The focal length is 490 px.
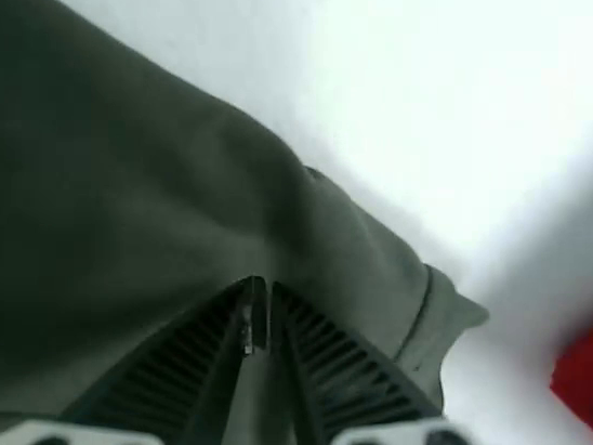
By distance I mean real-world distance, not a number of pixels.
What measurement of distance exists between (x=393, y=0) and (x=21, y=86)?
0.099m

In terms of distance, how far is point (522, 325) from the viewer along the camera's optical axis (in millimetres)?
159

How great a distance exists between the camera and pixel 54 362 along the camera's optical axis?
15.0 centimetres

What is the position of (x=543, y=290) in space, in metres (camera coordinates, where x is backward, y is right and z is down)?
(-0.156, 0.078, 0.022)

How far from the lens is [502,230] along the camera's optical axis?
0.489 ft

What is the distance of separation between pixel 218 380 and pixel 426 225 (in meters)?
0.080

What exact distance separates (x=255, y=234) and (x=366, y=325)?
4.2cm

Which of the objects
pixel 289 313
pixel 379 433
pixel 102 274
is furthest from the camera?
pixel 102 274

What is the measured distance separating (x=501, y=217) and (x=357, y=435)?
3.74 inches

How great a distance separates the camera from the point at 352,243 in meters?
0.135

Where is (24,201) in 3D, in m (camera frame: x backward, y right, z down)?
(-0.135, -0.075, -0.006)

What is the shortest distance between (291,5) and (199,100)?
3.4 centimetres

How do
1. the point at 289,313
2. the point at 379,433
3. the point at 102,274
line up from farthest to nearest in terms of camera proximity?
the point at 102,274, the point at 289,313, the point at 379,433

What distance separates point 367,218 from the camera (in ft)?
0.471

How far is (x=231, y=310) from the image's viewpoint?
119 mm

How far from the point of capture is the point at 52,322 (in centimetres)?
14.6

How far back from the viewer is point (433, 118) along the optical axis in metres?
0.138

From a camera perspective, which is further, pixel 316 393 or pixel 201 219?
pixel 201 219

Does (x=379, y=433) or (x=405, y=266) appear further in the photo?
(x=405, y=266)

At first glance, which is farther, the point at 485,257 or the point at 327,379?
the point at 485,257

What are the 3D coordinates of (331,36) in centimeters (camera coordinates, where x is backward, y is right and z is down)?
(-13.0, 0.9, -5.0)

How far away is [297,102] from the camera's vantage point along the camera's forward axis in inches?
5.33

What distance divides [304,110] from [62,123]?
6.5 cm
